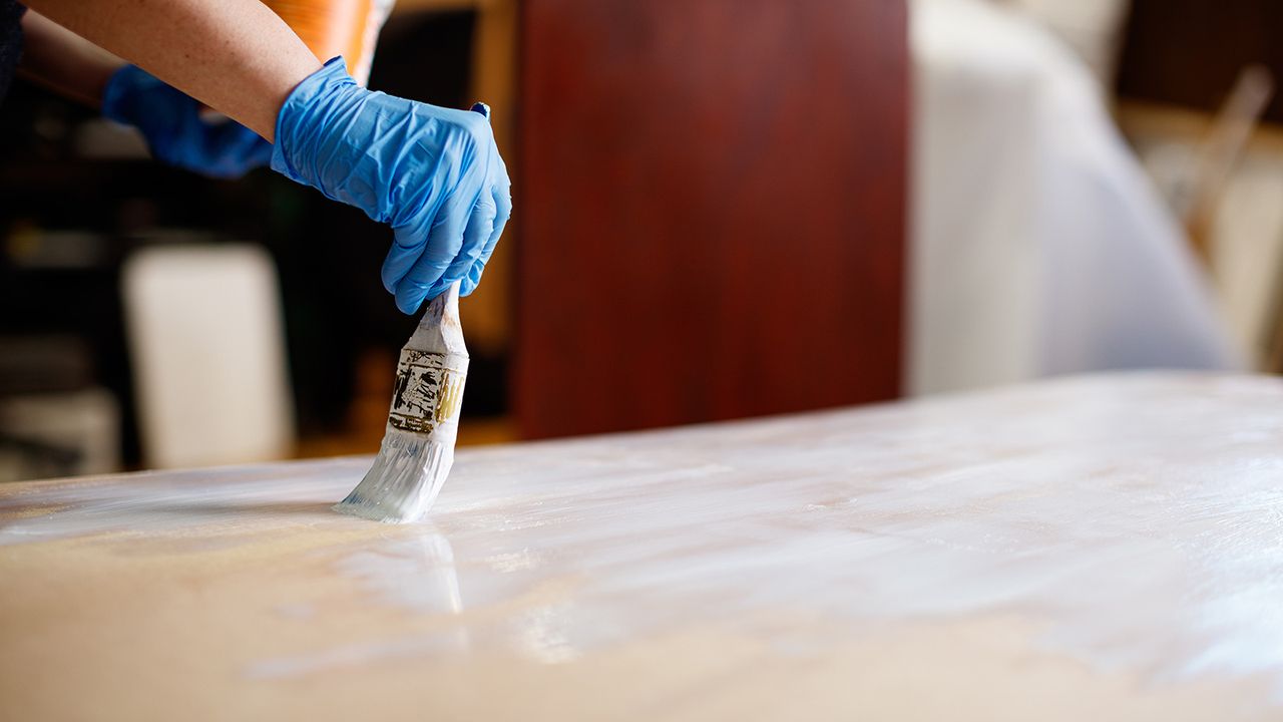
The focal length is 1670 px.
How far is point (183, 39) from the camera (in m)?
0.81
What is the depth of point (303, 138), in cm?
83.6
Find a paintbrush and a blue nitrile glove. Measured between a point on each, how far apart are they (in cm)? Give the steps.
Paintbrush: at (418, 421), depth ≈ 83.0 cm
Blue nitrile glove: at (401, 176), depth ≈ 84.3 cm
Difference in the image plane ≈ 12.4 cm
Depth difference = 84.3 − 83.0 = 1.3 cm
Distance = √(difference in the image plane² + depth difference²) = √(12.4² + 1.3²) = 12.5 cm
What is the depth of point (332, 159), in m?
0.84
